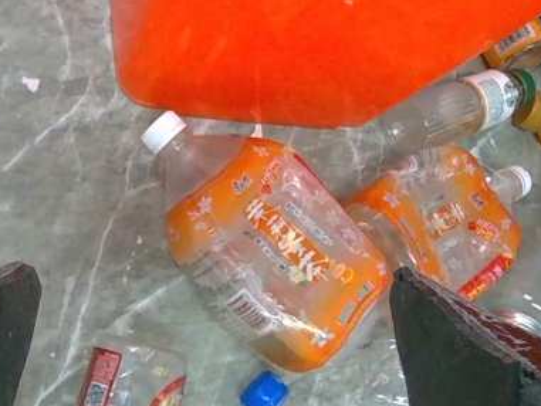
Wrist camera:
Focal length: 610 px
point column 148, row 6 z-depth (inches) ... 15
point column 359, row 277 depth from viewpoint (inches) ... 16
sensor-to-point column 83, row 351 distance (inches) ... 15
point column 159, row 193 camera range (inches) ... 18
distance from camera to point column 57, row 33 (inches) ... 18
